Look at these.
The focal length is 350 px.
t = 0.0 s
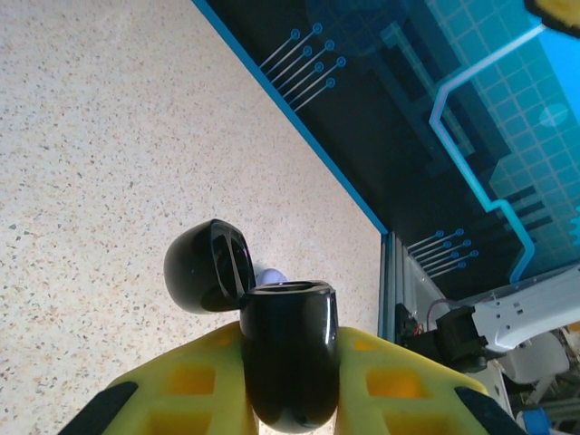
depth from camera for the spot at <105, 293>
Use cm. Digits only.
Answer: 27.5
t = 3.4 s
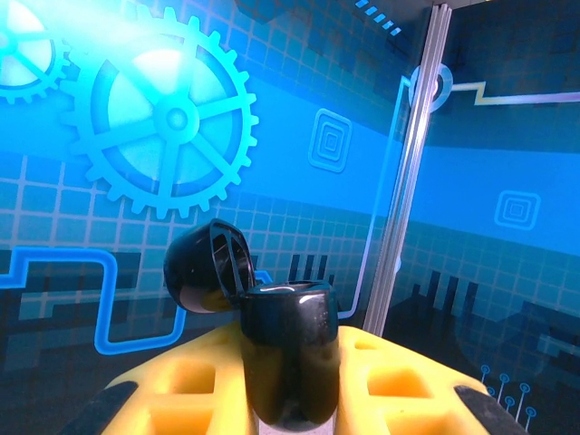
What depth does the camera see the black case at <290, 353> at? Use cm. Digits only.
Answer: 6.4
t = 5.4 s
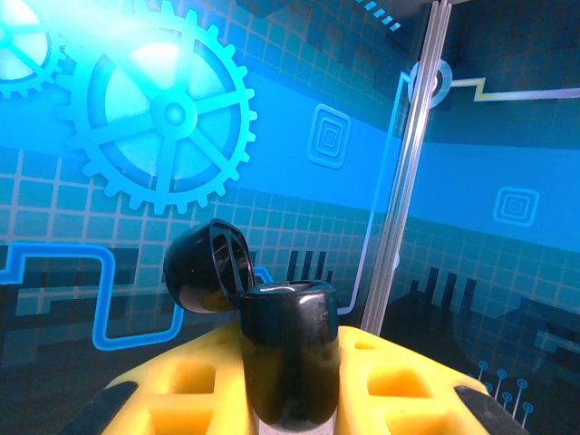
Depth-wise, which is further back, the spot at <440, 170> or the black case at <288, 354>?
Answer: spot at <440, 170>
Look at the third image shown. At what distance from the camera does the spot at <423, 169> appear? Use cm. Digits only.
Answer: 87.5
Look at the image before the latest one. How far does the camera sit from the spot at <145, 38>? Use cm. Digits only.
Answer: 46.0
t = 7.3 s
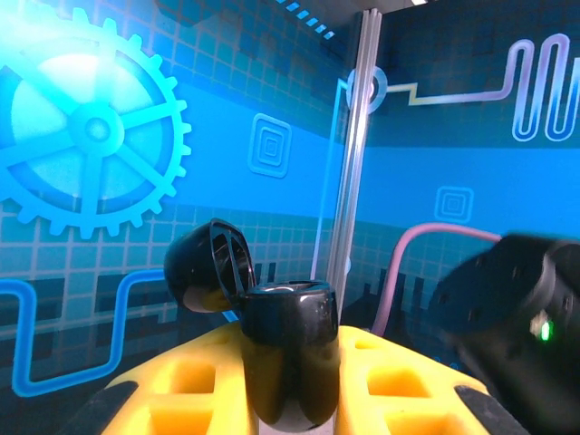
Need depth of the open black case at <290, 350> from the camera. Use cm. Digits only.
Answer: 6.4
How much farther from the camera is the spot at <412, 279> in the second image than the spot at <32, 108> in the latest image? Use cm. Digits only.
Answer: 47.0
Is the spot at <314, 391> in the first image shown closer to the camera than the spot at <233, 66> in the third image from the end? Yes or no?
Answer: Yes.
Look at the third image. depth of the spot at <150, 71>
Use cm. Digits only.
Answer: 47.2
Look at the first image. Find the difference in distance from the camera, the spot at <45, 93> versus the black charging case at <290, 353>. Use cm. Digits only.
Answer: 24.8
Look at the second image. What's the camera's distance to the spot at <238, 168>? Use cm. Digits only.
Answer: 59.4
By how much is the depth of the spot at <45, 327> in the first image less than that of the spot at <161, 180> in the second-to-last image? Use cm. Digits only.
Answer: 27.5
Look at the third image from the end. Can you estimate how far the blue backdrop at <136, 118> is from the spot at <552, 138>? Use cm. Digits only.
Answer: 76.2
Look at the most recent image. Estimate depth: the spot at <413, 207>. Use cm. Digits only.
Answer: 81.6
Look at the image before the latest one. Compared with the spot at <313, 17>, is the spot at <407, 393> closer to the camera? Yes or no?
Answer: Yes.
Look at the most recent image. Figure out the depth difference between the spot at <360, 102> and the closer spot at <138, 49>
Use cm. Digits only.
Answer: 39.8
